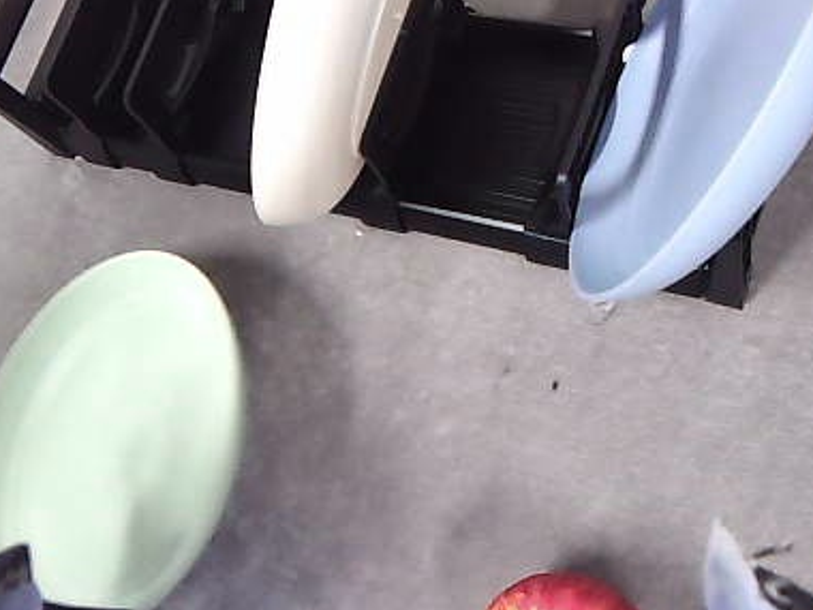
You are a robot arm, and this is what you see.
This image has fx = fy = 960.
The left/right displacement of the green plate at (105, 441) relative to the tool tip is 14.5 cm to the left.
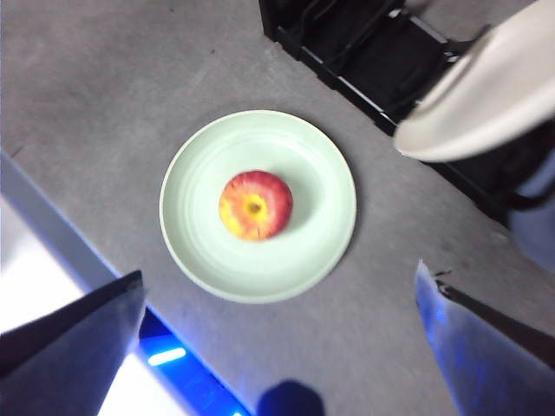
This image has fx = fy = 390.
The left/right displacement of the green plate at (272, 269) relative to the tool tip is 1.1 cm to the left.
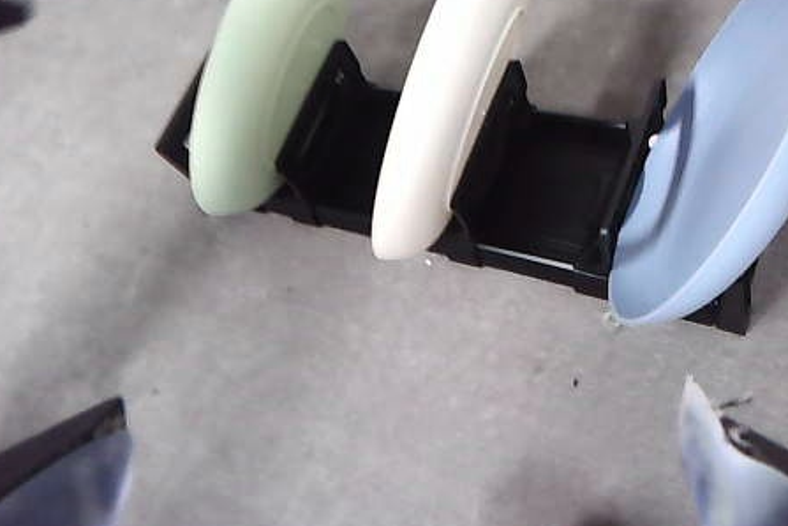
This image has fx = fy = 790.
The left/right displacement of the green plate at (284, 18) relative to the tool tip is 7.4 cm to the left.
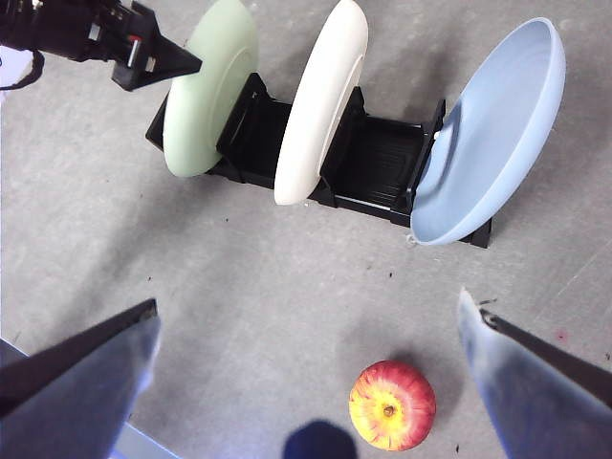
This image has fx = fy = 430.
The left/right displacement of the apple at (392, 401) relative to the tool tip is 6.4 cm to the right.
